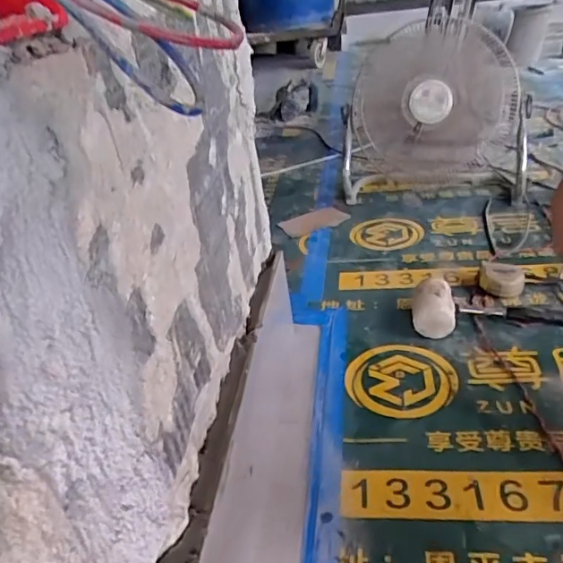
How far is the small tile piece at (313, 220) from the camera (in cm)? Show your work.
Endpoints: (283, 231), (345, 212)
Actual size: about 16.4 cm
Size in the image = sqrt((345 - 283)^2 + (231 - 212)^2) = 65 px
Focal length: about 520 px
Depth = focal length * actual size / size in the image = 520 * 16.4 / 65 = 131.2 cm
